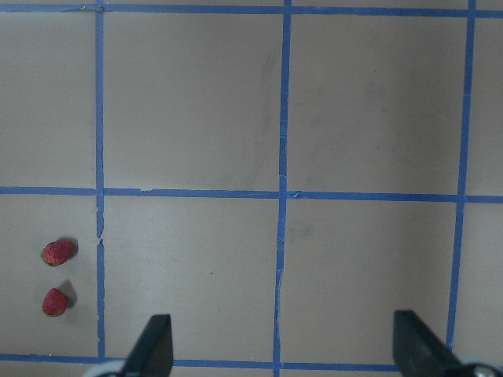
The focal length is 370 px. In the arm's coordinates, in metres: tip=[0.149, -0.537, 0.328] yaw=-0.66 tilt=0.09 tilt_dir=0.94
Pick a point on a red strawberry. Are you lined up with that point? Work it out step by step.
Red strawberry: pixel (55, 305)
Spot straight below the gripper: (265, 228)
Gap right in the image ~ -0.274 m
Gap up in the image ~ -0.092 m
Image right, in the arm's axes = (cos(yaw), sin(yaw)) = (cos(-0.66), sin(-0.66)) = (0.790, -0.613)
Image up, in the arm's axes = (-sin(yaw), cos(yaw)) = (0.613, 0.790)
Move = gap right * image right + gap up * image up = -0.274 * (0.790, -0.613) + (-0.092) * (0.613, 0.790) = (-0.273, 0.095) m
Target = tip + move = (0.149, -0.537) + (-0.273, 0.095) = (-0.124, -0.442) m
Length of the move = sqrt((-0.273)**2 + 0.095**2) = 0.289 m
Lined up (within 0.02 m)? 0.289 >= 0.02, so no
